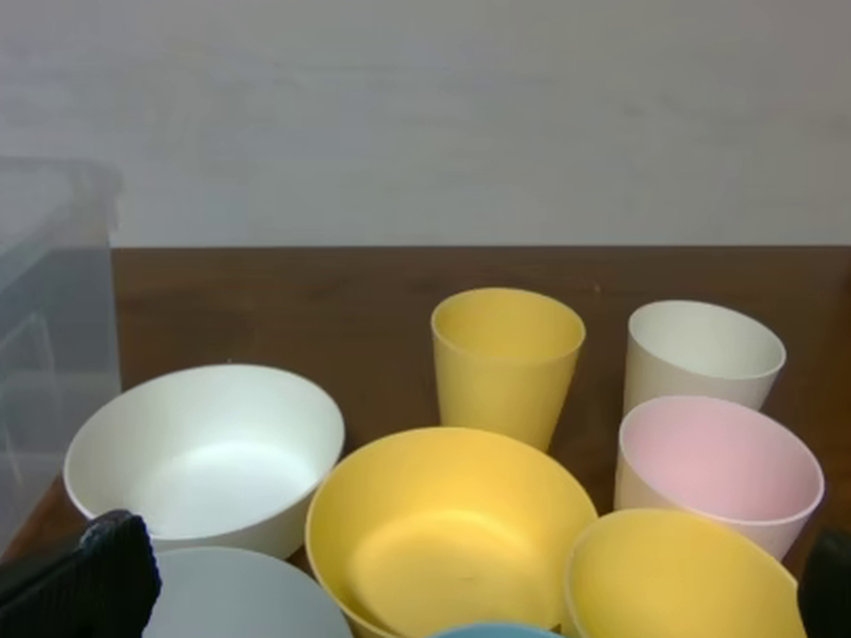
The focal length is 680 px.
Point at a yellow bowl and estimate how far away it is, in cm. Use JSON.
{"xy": [447, 518], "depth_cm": 33.3}
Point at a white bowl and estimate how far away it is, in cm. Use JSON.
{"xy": [207, 453], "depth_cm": 35.6}
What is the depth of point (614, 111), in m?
0.601
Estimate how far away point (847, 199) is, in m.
0.684
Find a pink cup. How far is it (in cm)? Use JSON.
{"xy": [716, 463], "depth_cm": 30.6}
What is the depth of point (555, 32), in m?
0.560
